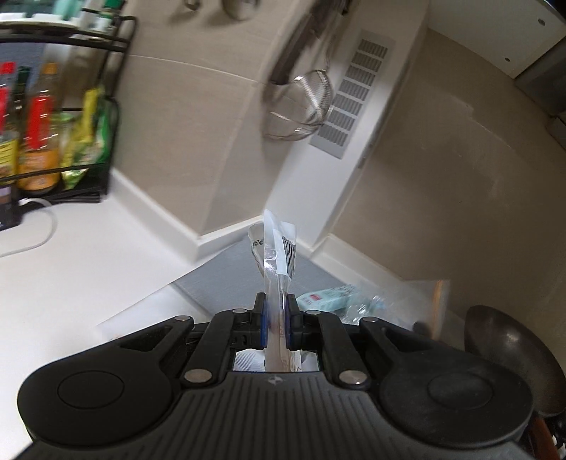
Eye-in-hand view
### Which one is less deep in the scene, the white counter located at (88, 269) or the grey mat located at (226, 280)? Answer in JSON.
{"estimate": "white counter"}

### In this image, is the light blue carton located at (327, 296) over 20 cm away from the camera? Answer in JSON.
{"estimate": true}

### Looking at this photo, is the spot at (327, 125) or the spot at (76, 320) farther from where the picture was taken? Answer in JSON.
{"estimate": "spot at (327, 125)"}

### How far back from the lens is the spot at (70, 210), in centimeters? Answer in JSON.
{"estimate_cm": 42.8}

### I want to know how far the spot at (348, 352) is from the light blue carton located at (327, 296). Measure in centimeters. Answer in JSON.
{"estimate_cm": 42.9}

